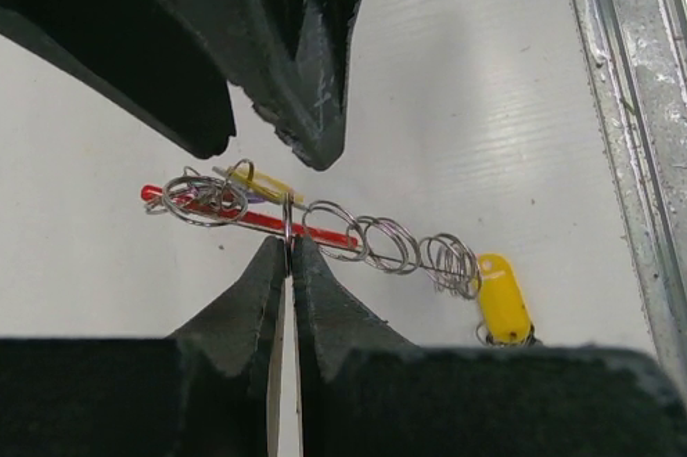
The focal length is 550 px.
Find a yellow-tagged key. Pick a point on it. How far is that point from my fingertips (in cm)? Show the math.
Where the fingertips would meet: pixel (293, 247), depth ~ 14.9 cm
Yellow-tagged key: pixel (506, 317), depth ~ 29.2 cm
Forward = object depth - fingertip depth = 29.2 - 14.9 = 14.3 cm
Right of the fingertips ~ 11.5 cm
Down from the fingertips ~ 5.6 cm
Total distance = sqrt(forward**2 + right**2 + down**2) = sqrt(14.3**2 + 11.5**2 + 5.6**2) = 19.2 cm
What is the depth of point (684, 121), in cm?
27.2
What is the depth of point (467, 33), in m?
0.306
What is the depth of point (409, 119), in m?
0.317
